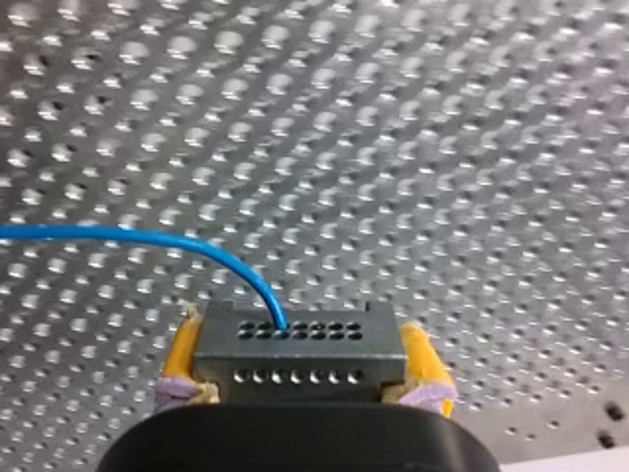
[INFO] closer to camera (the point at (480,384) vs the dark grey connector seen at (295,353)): the dark grey connector seen at (295,353)
